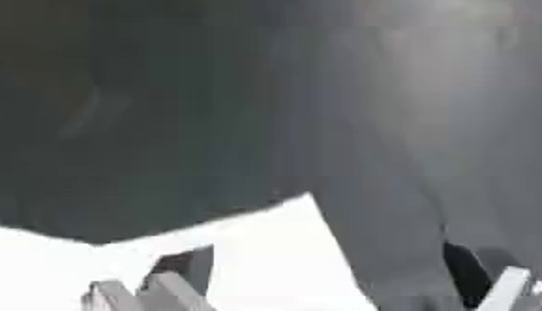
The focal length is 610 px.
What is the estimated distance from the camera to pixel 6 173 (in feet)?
1.019

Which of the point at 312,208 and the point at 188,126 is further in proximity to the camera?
the point at 188,126

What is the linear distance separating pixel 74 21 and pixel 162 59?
9.6cm

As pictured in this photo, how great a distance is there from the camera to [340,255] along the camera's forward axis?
252mm

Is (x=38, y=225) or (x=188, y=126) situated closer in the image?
(x=38, y=225)

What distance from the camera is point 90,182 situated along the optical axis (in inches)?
11.85

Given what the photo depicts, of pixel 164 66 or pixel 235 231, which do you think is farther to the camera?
pixel 164 66

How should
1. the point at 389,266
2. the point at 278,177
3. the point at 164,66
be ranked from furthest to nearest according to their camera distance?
the point at 164,66
the point at 278,177
the point at 389,266

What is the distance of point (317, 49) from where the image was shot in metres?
0.389

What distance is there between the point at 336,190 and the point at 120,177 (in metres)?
0.104

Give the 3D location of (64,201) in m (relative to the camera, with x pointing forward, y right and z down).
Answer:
(0.291, -0.095, 0.021)

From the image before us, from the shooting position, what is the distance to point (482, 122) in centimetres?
31.9

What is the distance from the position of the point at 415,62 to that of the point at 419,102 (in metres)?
0.043

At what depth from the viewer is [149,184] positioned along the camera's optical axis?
297mm

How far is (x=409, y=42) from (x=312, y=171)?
0.465ft

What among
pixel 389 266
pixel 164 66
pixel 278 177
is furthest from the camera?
pixel 164 66

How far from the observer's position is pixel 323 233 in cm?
26.3

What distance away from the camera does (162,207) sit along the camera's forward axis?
0.284m

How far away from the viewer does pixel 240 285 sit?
0.244m

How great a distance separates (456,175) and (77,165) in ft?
0.611

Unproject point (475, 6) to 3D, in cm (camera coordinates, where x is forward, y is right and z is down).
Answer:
(42.6, 14.7, -10.7)

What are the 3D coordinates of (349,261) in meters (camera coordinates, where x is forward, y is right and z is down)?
(0.252, 0.032, 0.043)

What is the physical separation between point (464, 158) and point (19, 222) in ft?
0.690
